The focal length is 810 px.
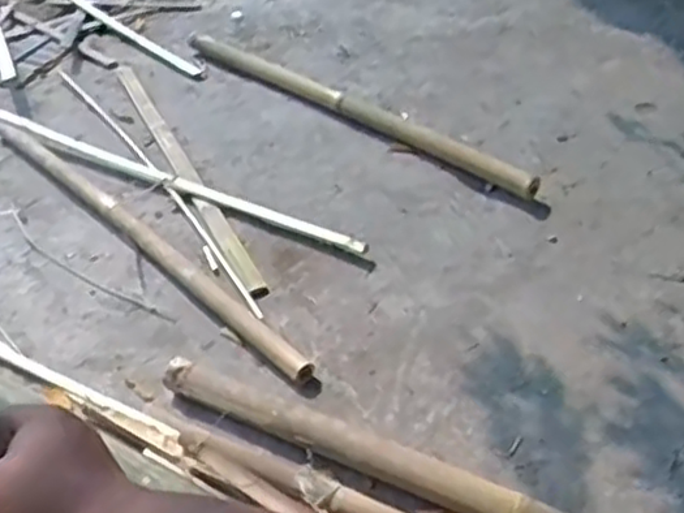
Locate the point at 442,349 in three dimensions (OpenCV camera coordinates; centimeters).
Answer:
(14.9, 13.8, 118.8)

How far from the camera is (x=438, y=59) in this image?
186.2 cm

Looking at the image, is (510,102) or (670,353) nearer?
(670,353)

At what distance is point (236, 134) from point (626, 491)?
1.030 m

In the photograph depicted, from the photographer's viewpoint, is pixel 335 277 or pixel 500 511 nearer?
pixel 500 511

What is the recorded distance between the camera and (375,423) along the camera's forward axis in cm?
108.9

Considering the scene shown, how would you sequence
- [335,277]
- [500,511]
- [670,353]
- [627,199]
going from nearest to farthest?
[500,511]
[670,353]
[335,277]
[627,199]

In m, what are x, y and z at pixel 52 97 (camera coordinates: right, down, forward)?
(-0.643, -0.356, 1.832)

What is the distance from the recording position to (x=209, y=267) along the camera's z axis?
1340 mm

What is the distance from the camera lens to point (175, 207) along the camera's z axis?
1.451m

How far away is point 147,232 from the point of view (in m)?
1.366

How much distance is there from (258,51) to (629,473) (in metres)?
1.345

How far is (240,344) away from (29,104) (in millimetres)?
939

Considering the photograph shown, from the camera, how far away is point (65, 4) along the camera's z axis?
7.219 ft

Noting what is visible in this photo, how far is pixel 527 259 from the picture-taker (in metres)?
1.345

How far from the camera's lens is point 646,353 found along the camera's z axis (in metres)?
1.178

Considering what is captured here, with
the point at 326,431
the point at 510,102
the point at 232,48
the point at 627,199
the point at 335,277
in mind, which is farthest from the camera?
the point at 232,48

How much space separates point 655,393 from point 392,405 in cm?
36.8

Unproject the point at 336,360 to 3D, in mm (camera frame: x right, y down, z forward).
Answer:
(-7, 152, 1185)

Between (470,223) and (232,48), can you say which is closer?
(470,223)

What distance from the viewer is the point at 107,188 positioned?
4.926ft

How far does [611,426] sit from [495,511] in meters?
0.237

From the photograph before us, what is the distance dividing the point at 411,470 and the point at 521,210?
0.624m
